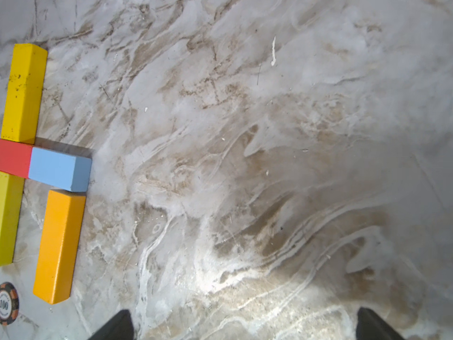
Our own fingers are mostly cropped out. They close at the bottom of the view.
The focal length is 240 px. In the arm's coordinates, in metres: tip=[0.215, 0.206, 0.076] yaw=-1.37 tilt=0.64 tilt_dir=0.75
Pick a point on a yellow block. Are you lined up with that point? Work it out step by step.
Yellow block: pixel (64, 213)
Spot straight below the gripper: (283, 277)
Error right in the image ≈ -0.185 m
Error up in the image ≈ 0.036 m
Image right, in the arm's axes = (cos(yaw), sin(yaw)) = (cos(-1.37), sin(-1.37)) = (0.199, -0.980)
Image up, in the arm's axes = (-sin(yaw), cos(yaw)) = (0.980, 0.199)
Move = error right * image right + error up * image up = -0.185 * (0.199, -0.980) + 0.036 * (0.980, 0.199) = (-0.002, 0.188) m
New position = tip + move = (0.215, 0.206) + (-0.002, 0.188) = (0.213, 0.394) m
Distance to move = sqrt((-0.002)^2 + 0.188^2) = 0.188 m
Lined up (within 0.02 m)? 0.188 >= 0.02, so no
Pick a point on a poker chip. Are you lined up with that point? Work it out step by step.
Poker chip: pixel (5, 299)
Spot straight below the gripper: (283, 277)
Error right in the image ≈ -0.292 m
Error up in the image ≈ -0.049 m
Image right, in the arm's axes = (cos(yaw), sin(yaw)) = (cos(-1.37), sin(-1.37)) = (0.199, -0.980)
Image up, in the arm's axes = (-sin(yaw), cos(yaw)) = (0.980, 0.199)
Move = error right * image right + error up * image up = -0.292 * (0.199, -0.980) + (-0.049) * (0.980, 0.199) = (-0.106, 0.276) m
New position = tip + move = (0.215, 0.206) + (-0.106, 0.276) = (0.109, 0.482) m
Distance to move = sqrt((-0.106)^2 + 0.276^2) = 0.296 m
Lined up (within 0.02 m)? 0.296 >= 0.02, so no
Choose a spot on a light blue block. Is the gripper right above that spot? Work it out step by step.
Light blue block: pixel (59, 169)
Spot straight below the gripper: (283, 277)
Error right in the image ≈ -0.192 m
Error up in the image ≈ 0.072 m
Image right, in the arm's axes = (cos(yaw), sin(yaw)) = (cos(-1.37), sin(-1.37)) = (0.199, -0.980)
Image up, in the arm's axes = (-sin(yaw), cos(yaw)) = (0.980, 0.199)
Move = error right * image right + error up * image up = -0.192 * (0.199, -0.980) + 0.072 * (0.980, 0.199) = (0.032, 0.202) m
New position = tip + move = (0.215, 0.206) + (0.032, 0.202) = (0.247, 0.408) m
Distance to move = sqrt(0.032^2 + 0.202^2) = 0.205 m
Lined up (within 0.02 m)? 0.205 >= 0.02, so no
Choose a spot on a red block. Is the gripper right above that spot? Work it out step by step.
Red block: pixel (12, 153)
Spot straight below the gripper: (283, 277)
Error right in the image ≈ -0.260 m
Error up in the image ≈ 0.089 m
Image right, in the arm's axes = (cos(yaw), sin(yaw)) = (cos(-1.37), sin(-1.37)) = (0.199, -0.980)
Image up, in the arm's axes = (-sin(yaw), cos(yaw)) = (0.980, 0.199)
Move = error right * image right + error up * image up = -0.260 * (0.199, -0.980) + 0.089 * (0.980, 0.199) = (0.035, 0.273) m
New position = tip + move = (0.215, 0.206) + (0.035, 0.273) = (0.250, 0.479) m
Distance to move = sqrt(0.035^2 + 0.273^2) = 0.275 m
Lined up (within 0.02 m)? 0.275 >= 0.02, so no
